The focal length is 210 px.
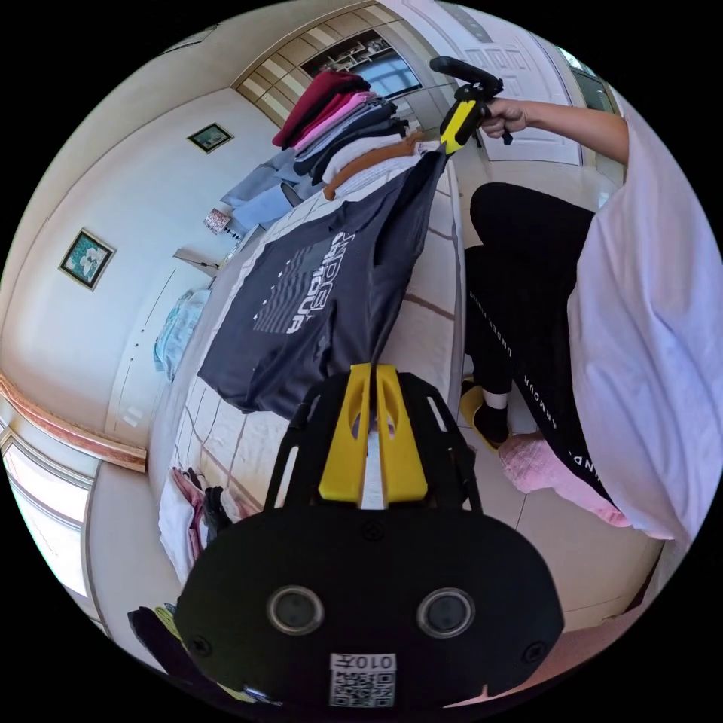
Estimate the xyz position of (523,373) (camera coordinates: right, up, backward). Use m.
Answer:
(0.258, -0.007, -0.287)

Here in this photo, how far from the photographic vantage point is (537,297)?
10.40 inches

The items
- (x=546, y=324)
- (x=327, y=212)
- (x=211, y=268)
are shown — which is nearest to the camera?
(x=546, y=324)

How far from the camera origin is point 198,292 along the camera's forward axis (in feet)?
4.803

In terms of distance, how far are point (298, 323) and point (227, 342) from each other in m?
0.431

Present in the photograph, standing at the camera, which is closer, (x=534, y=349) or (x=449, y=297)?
(x=534, y=349)

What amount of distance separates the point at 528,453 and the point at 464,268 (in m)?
0.412

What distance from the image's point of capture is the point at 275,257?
0.720 meters

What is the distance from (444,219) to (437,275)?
0.185m

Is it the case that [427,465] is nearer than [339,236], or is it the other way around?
[427,465]

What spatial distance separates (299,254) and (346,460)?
0.670 meters

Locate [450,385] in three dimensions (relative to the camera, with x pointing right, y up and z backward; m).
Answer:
(0.130, -0.023, -0.306)

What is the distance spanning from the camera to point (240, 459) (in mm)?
374

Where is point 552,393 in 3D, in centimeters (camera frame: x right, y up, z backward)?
(24.9, -3.2, -21.5)

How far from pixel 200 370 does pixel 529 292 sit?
1129 millimetres

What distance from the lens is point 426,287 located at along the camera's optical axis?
1.063 ft

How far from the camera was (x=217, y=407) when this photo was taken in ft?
1.740

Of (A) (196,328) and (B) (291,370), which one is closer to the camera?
(B) (291,370)

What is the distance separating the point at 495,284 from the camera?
36.3 cm

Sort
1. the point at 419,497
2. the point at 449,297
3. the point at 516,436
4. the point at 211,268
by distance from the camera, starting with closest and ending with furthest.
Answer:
the point at 419,497, the point at 449,297, the point at 516,436, the point at 211,268

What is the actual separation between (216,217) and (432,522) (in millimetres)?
2911

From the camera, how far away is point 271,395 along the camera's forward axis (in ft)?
1.176

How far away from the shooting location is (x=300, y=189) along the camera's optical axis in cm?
165.7
